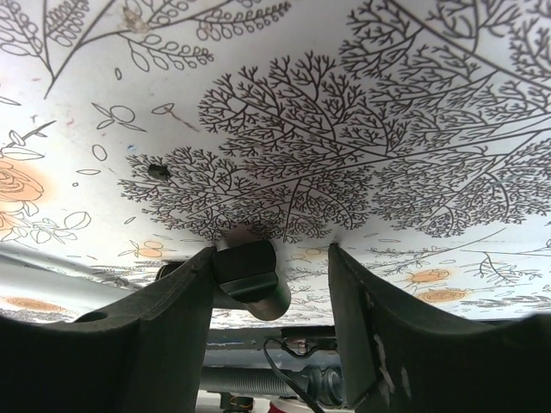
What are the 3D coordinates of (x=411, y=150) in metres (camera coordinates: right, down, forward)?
(0.036, -0.016, 0.090)

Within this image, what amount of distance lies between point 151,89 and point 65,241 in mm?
111

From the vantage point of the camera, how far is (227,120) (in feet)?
0.27

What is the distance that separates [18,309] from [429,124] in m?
0.34

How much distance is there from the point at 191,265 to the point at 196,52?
0.07 m

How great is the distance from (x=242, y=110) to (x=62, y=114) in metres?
0.04

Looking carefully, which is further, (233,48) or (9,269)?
(9,269)

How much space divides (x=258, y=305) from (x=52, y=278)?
110mm

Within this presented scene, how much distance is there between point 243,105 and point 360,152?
34 mm

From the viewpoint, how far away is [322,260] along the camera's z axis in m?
0.16

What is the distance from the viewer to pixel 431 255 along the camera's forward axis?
150mm

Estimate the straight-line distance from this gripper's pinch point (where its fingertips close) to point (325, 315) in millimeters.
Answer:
128

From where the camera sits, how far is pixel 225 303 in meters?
0.16

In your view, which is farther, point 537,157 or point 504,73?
point 537,157

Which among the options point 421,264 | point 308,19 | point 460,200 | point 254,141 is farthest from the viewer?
point 421,264

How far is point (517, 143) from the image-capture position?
0.280 feet

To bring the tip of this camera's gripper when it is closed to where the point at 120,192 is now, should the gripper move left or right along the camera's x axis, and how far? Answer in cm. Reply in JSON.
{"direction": "left", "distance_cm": 5.1}

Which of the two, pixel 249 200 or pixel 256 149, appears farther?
pixel 249 200

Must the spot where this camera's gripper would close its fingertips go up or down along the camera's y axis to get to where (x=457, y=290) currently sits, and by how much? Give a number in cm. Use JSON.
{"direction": "down", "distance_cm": 2.7}

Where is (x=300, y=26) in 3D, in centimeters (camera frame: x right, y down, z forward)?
(0.5, -3.4, 6.1)

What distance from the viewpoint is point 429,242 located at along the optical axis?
0.14 metres

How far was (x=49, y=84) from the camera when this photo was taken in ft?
0.25

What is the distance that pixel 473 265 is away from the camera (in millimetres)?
157

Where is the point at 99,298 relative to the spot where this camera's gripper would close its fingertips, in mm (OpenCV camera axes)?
(-97, 30, 38)

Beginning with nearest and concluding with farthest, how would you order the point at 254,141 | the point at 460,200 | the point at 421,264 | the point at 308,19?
1. the point at 308,19
2. the point at 254,141
3. the point at 460,200
4. the point at 421,264

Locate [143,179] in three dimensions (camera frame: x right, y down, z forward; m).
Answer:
(-0.042, -0.010, 0.106)

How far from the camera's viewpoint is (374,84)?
0.07 m
